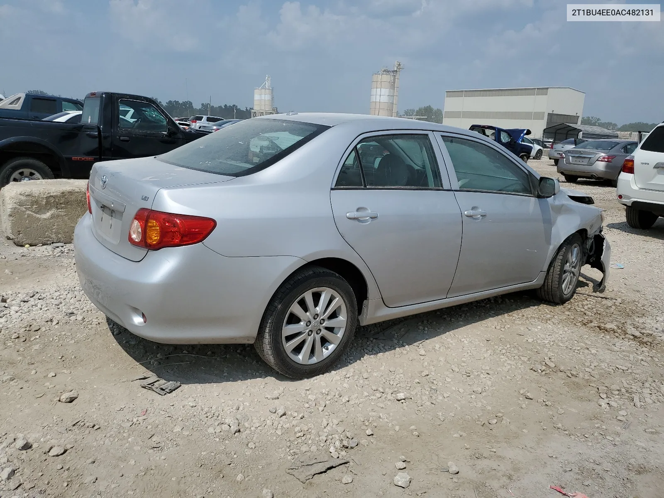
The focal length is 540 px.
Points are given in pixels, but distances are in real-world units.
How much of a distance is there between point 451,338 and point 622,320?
6.21ft

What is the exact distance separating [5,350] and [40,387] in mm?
618

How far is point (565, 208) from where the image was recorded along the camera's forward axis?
16.8ft

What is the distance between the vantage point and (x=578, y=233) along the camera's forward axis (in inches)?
211

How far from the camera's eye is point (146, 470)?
8.55ft

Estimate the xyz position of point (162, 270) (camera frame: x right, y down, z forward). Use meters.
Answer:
(-0.90, 0.11, 2.90)

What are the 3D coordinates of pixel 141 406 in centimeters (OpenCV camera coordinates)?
(-109, 90, 312)

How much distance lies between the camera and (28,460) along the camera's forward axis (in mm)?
2604

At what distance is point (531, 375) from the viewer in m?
3.92

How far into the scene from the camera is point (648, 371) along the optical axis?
4102 mm

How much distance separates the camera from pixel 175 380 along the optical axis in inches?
135

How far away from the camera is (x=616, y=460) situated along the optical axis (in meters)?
3.00

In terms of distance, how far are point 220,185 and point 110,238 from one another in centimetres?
78

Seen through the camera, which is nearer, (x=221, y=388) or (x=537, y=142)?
(x=221, y=388)

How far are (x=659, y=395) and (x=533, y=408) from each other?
101 centimetres

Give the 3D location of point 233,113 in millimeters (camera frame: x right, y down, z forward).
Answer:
(-11283, -15464, 62375)

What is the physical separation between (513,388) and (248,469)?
6.37 feet

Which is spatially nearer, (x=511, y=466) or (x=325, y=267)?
(x=511, y=466)

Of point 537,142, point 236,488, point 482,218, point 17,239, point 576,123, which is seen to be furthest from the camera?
point 576,123

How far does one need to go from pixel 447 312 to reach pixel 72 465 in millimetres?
3294

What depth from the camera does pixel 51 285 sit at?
479 centimetres

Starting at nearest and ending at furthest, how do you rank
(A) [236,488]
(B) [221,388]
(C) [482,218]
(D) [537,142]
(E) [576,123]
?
(A) [236,488] < (B) [221,388] < (C) [482,218] < (D) [537,142] < (E) [576,123]
